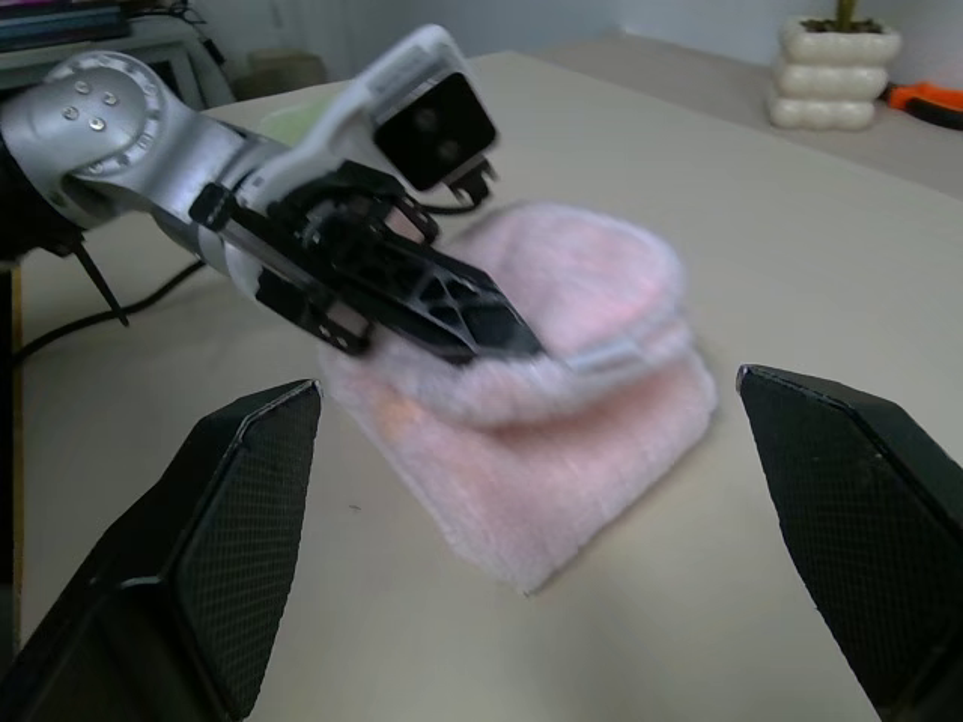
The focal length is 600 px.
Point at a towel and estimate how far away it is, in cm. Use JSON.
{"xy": [522, 455], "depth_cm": 23.1}
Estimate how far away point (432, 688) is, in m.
0.18
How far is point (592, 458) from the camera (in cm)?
23.0
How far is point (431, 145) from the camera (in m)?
0.22
